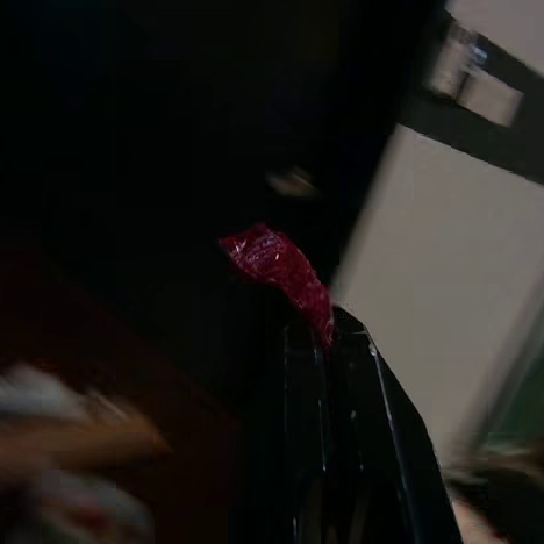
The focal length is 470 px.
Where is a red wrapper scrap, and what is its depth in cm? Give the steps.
Position in the image: (281, 272)
Opposite edges: (240, 233), (333, 316)
Size in pixels = sqrt((333 - 240)**2 + (316 - 233)**2) = 125 px
Actual size ~ 2.6 cm
Depth = focal length * actual size / size in pixels = 470 * 2.6 / 125 = 9.8 cm
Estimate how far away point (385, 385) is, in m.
0.079
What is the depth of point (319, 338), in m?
0.089
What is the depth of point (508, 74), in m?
0.972
